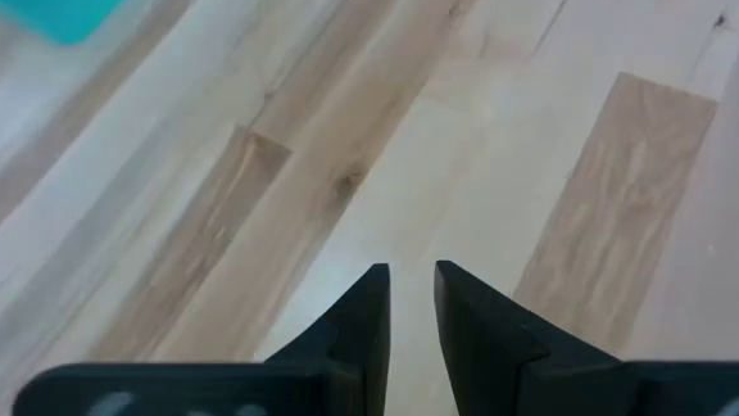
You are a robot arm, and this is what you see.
What's the camera's distance to point (497, 275)?
180 mm

What's the camera's distance to point (12, 147)?
255 mm

What's the camera's distance to point (66, 126)?
254 mm

What's the camera's distance to point (669, 122)?
194 mm

What's the camera's distance to point (625, 204)?
183 mm

What's the camera's distance to point (735, 30)?
206 mm

For this image, determine the depth of point (32, 148).
252 mm

what is distance between point (625, 204) and point (12, 147)
344 mm

